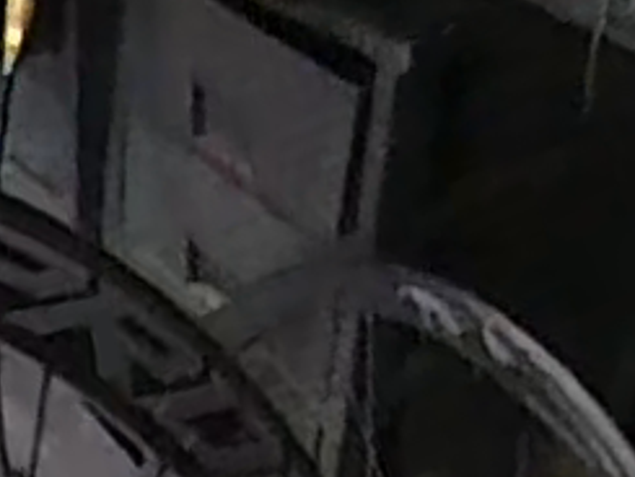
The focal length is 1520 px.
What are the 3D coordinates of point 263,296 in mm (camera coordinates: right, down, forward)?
(-44, 47, 1245)

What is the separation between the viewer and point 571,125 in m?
0.919

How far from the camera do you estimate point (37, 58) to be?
1.390 metres

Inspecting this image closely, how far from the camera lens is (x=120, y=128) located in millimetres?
1351

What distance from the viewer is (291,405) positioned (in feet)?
4.113

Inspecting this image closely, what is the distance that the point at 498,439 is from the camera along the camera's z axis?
4.484ft

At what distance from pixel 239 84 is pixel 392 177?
0.623 feet

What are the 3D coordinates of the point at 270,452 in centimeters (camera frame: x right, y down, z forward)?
(-1.5, 6.8, 49.2)

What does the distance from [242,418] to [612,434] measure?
1.591 feet

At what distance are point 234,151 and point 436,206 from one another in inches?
9.41

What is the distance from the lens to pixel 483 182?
3.308 ft

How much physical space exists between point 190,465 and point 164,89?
0.844 m

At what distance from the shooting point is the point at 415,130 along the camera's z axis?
3.462 feet

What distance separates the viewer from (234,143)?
1236 millimetres

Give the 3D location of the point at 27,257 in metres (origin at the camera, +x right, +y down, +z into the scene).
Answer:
(-0.081, 0.005, 0.428)

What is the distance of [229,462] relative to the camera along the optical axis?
1.586 ft
